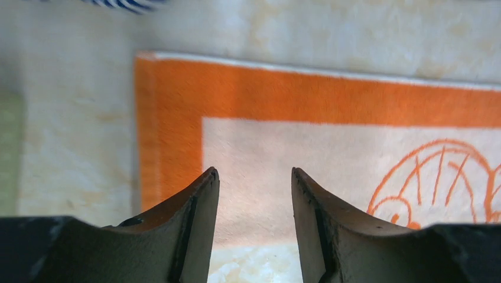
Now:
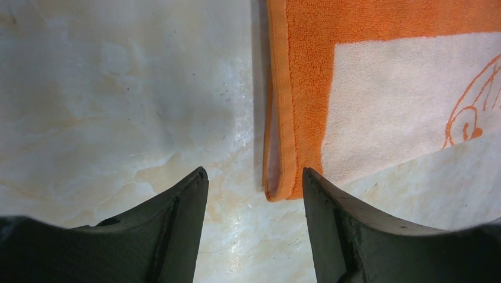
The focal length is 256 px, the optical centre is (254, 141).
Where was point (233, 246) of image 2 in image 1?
out of view
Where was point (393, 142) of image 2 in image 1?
hidden
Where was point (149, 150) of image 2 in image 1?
hidden
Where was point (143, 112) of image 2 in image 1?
hidden
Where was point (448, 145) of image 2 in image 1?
hidden
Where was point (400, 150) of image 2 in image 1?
hidden
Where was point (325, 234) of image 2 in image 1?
on the gripper
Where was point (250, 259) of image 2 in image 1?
out of view
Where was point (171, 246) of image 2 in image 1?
on the gripper
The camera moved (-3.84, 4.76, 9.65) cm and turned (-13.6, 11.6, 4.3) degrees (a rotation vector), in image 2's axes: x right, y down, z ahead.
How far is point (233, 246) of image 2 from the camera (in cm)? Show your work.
Same point in image 1: out of view, so can't triangulate
Depth ≈ 22.6 cm
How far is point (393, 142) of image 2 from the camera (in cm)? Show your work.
Same point in image 1: hidden, so can't triangulate
Depth ≈ 25.6 cm
